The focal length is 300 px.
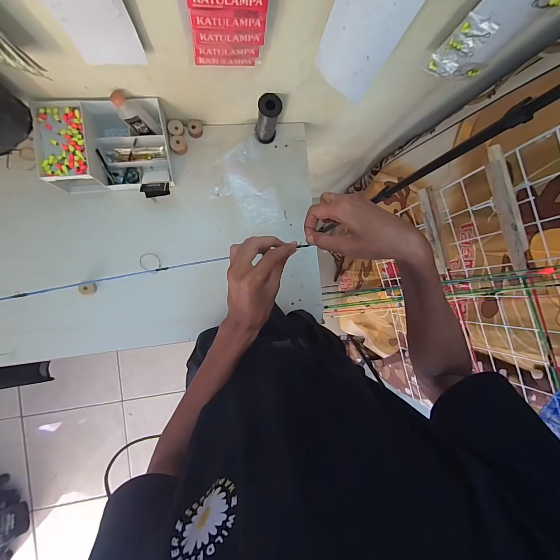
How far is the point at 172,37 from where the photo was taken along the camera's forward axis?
476 millimetres

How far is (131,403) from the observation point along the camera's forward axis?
1291 mm

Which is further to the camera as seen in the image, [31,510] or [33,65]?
[31,510]

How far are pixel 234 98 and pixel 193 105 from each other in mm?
96

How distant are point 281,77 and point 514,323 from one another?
651mm

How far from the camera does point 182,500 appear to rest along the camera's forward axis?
0.927ft

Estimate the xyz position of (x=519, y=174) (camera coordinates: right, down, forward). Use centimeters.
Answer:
(37.0, -16.3, 46.0)

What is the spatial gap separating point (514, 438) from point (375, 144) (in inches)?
32.68

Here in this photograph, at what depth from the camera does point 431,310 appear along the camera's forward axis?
14.11 inches

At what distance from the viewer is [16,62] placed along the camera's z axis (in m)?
0.40

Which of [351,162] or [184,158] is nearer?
[184,158]

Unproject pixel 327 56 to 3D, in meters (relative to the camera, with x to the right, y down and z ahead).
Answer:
(0.074, -0.345, 0.459)

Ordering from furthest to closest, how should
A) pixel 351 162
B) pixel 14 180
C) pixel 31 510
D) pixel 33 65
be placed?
pixel 31 510 → pixel 351 162 → pixel 14 180 → pixel 33 65

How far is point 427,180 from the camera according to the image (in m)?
0.81

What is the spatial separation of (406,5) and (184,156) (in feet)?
1.65

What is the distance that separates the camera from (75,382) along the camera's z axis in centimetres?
131.3

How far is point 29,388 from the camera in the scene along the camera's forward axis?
1.22 m

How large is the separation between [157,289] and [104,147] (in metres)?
0.32

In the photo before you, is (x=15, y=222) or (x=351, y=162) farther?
(x=351, y=162)

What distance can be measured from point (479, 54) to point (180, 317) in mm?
736

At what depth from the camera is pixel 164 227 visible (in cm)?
68.3

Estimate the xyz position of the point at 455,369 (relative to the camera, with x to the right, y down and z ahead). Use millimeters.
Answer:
(227, 115, 385)

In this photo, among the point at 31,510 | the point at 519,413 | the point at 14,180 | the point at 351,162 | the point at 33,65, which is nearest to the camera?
the point at 519,413
